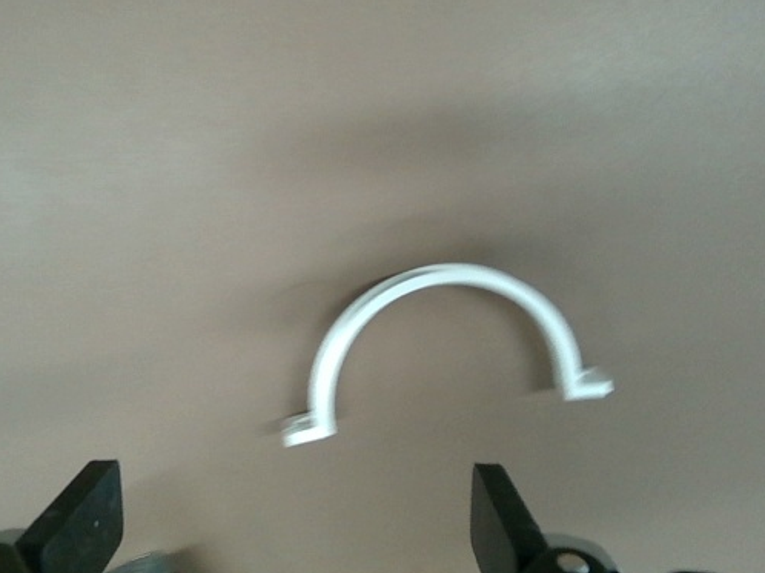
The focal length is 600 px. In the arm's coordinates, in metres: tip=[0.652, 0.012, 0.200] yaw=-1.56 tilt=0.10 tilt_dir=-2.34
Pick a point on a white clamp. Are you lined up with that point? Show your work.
White clamp: pixel (452, 275)
Where the gripper would land: (294, 321)
Offset right in the image ≈ 0.091 m
Offset up in the image ≈ 0.030 m
Image right, in the arm's axes = (cos(yaw), sin(yaw)) = (cos(-1.56), sin(-1.56)) = (0.011, -1.000)
Image up, in the arm's axes = (-sin(yaw), cos(yaw)) = (1.000, 0.011)
Move = offset right × image right + offset up × image up = 0.091 × (0.011, -1.000) + 0.030 × (1.000, 0.011) = (0.031, -0.091) m
Target = tip + move = (0.652, 0.012) + (0.031, -0.091) = (0.683, -0.079) m
Length of the move = √(0.031² + (-0.091)²) = 0.096 m
Lined up (within 0.02 m)? 0.096 ≥ 0.02, so no
